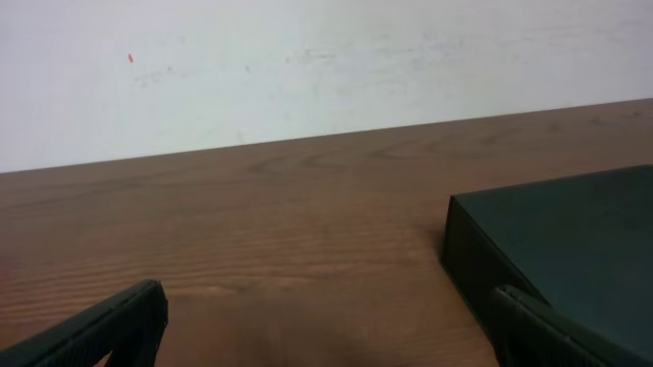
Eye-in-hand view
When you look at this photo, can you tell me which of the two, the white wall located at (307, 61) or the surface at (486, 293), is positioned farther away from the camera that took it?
white wall located at (307, 61)
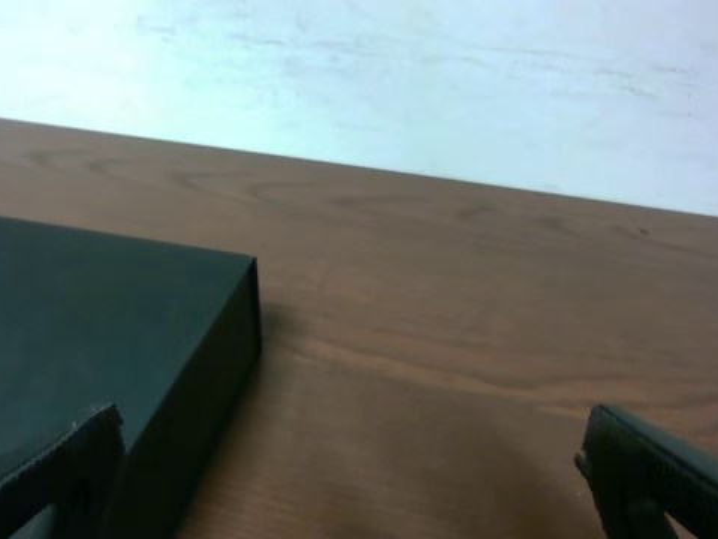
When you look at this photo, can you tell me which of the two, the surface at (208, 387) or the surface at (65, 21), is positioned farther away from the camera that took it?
surface at (65, 21)
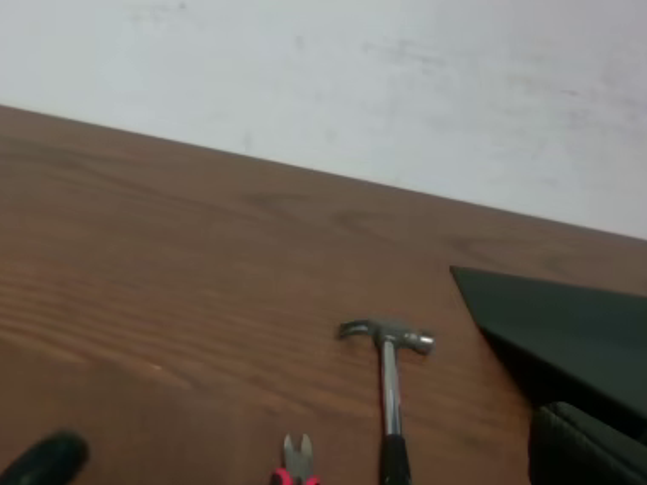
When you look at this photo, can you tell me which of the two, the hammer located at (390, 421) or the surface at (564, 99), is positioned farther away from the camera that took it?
surface at (564, 99)
